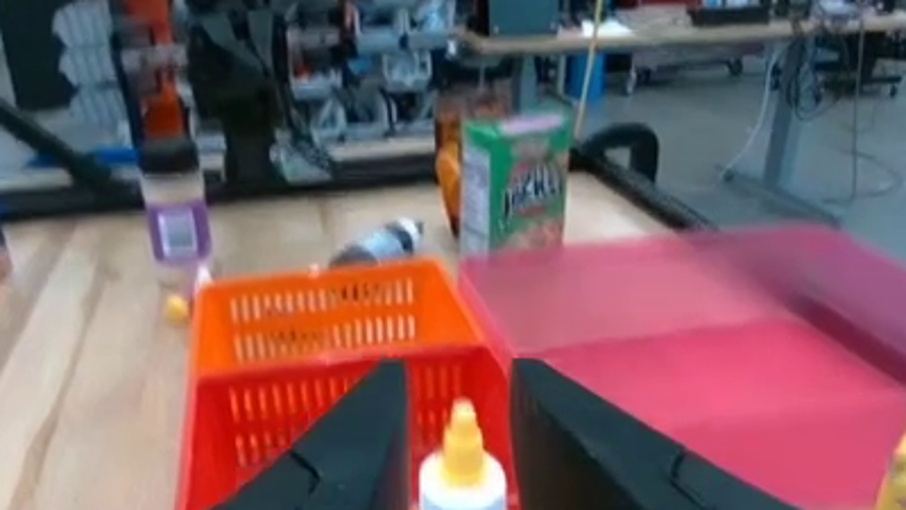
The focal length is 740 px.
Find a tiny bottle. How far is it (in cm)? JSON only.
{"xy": [171, 177], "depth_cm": 54.7}
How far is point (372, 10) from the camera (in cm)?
219.9
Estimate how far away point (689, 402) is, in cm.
42.0
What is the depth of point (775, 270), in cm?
49.0
